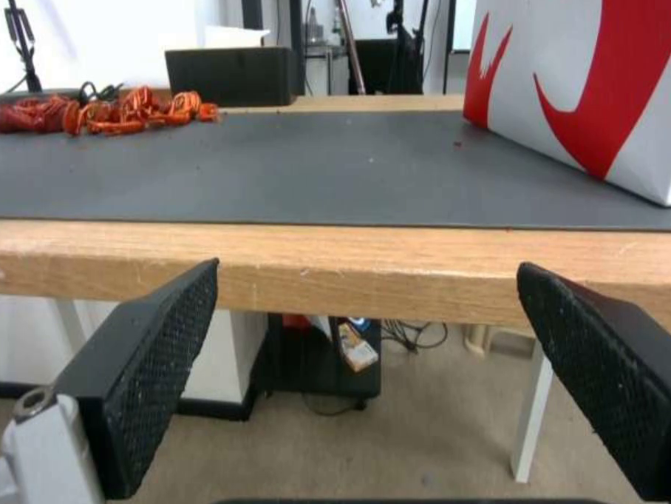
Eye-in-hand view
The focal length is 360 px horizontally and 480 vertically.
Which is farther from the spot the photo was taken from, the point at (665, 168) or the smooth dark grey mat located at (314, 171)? The smooth dark grey mat located at (314, 171)
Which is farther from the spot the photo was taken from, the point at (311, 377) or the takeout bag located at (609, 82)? The point at (311, 377)
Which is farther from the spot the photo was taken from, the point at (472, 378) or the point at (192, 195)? The point at (472, 378)
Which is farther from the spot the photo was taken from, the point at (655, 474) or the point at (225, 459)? The point at (225, 459)
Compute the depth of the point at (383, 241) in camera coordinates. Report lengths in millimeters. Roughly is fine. 185 mm
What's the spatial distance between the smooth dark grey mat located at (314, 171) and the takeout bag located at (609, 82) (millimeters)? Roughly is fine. 211 mm
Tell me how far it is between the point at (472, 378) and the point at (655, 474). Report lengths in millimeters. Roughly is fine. 1366 mm
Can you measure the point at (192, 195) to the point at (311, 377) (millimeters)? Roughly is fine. 1038 mm
